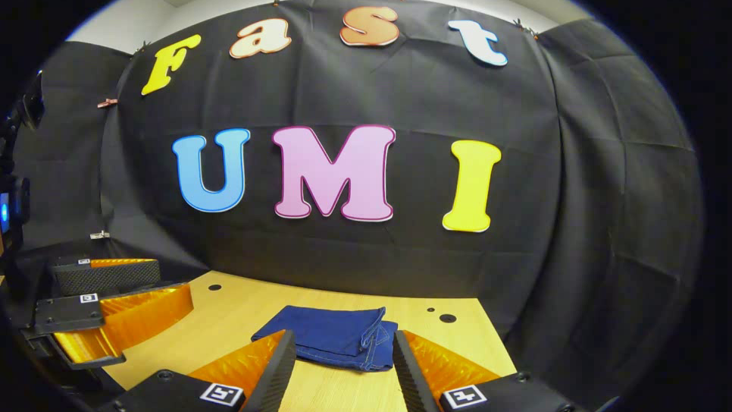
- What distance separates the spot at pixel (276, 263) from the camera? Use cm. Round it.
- The camera is 81cm from the spot at pixel (276, 263).
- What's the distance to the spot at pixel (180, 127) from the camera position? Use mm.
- 671mm or so.
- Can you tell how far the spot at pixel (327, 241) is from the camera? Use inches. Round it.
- It's 30in away.
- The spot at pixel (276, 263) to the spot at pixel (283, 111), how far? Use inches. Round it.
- I get 23in.
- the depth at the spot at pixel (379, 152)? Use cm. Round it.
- The camera is 69cm from the spot at pixel (379, 152).
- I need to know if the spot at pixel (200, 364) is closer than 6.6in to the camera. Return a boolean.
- False
